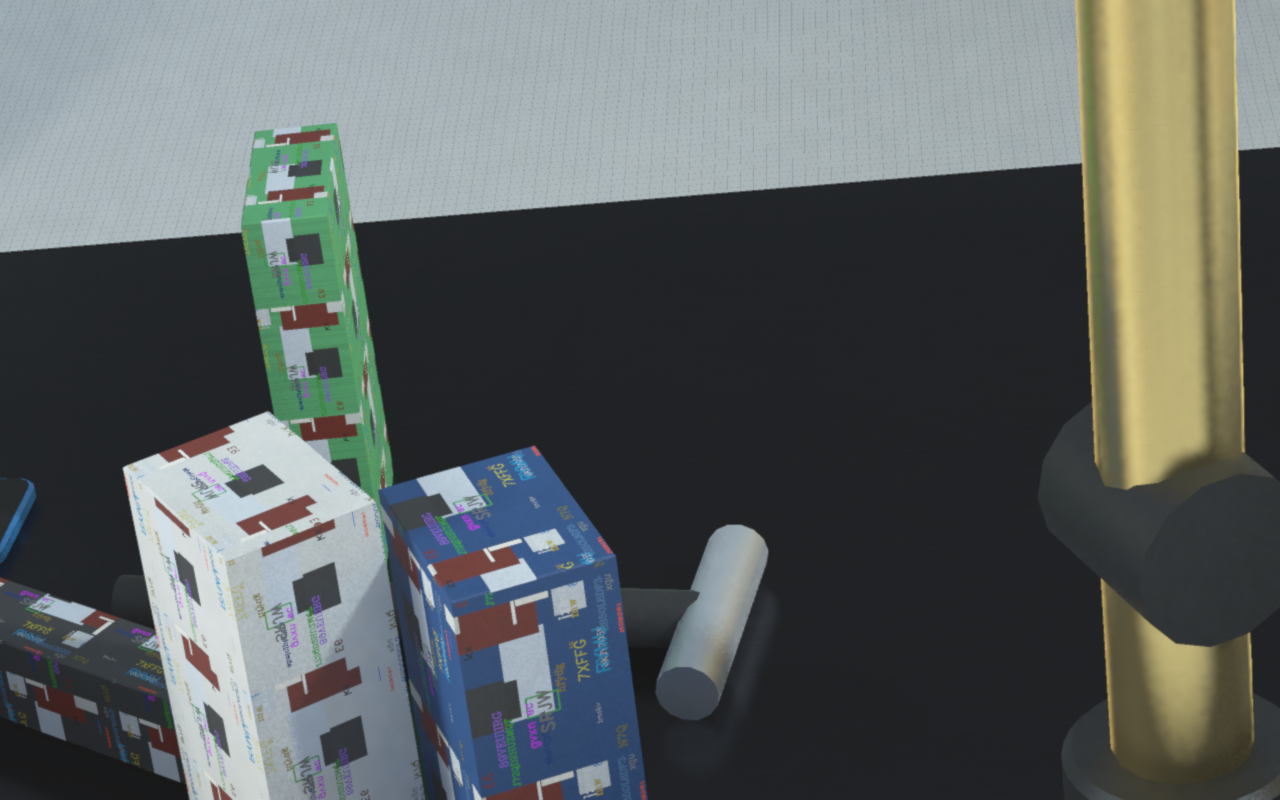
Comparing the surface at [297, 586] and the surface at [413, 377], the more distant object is the surface at [413, 377].
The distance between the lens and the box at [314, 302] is 5.5 feet.
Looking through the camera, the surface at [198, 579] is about 4.9 feet away.
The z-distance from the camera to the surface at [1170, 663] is 4.8 feet.
